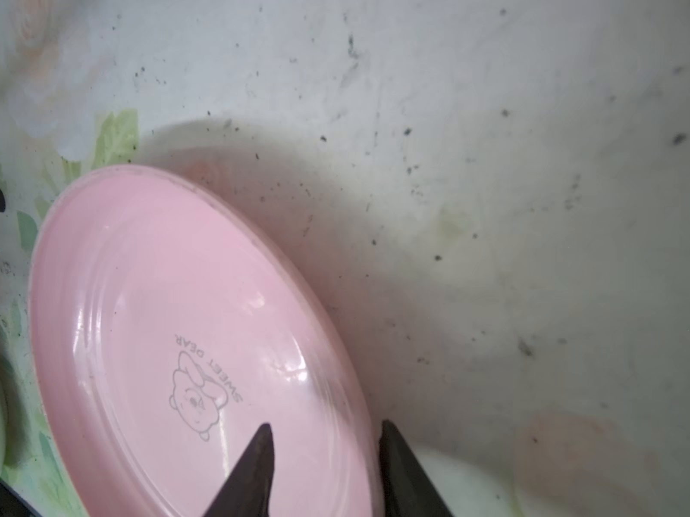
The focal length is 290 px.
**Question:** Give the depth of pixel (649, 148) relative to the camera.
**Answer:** 7.2 cm.

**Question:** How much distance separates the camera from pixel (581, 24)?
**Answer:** 7.3 cm.

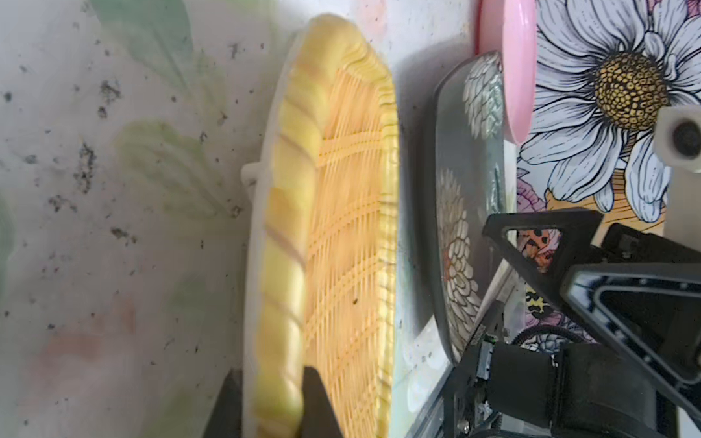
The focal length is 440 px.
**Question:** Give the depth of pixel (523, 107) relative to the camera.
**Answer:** 56.5 cm.

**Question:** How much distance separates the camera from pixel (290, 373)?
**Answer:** 8.0 cm.

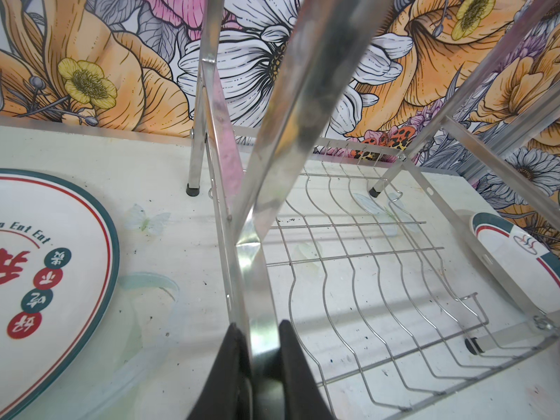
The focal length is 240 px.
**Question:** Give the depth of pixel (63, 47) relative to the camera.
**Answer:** 24.0 cm.

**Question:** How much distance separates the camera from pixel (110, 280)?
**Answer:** 17.9 cm.

